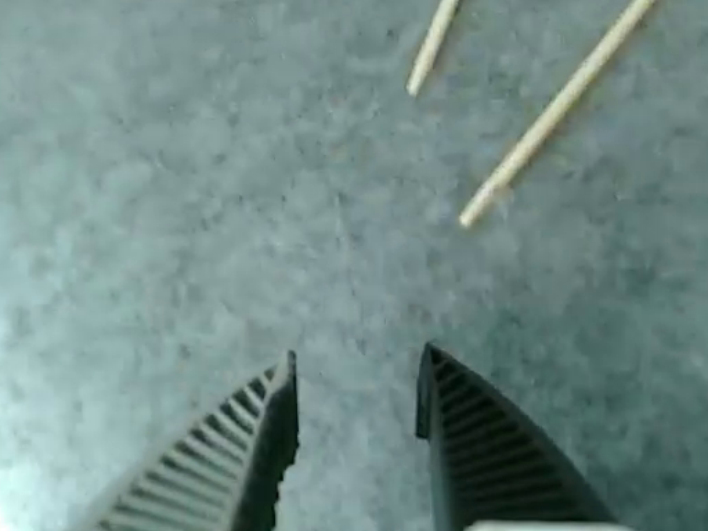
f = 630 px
Prompt: Which of these two is further from the camera: the surface at (664, 513), the surface at (38, 303)?
[a] the surface at (38, 303) [b] the surface at (664, 513)
Response: [a]

Prompt: Between the surface at (501, 266) and the surface at (38, 303), what's the distance?
[a] 0.284m [b] 0.146m
Response: [b]

Prompt: In this picture, how far from the camera is the surface at (462, 314)?
[a] 0.402m [b] 0.258m [c] 0.165m
Response: [c]

Prompt: How much distance separates the camera from the surface at (387, 273)?
[a] 1.594m [b] 0.365m [c] 0.175m [d] 0.763m
Response: [c]

Prompt: Is the separation between the surface at (501, 266) and the camera under 0.09m?
[a] Yes [b] No
Response: [b]

Prompt: How much distance separates the camera from the surface at (470, 219)?
[a] 0.173m [b] 0.336m [c] 0.089m [d] 0.653m
Response: [a]

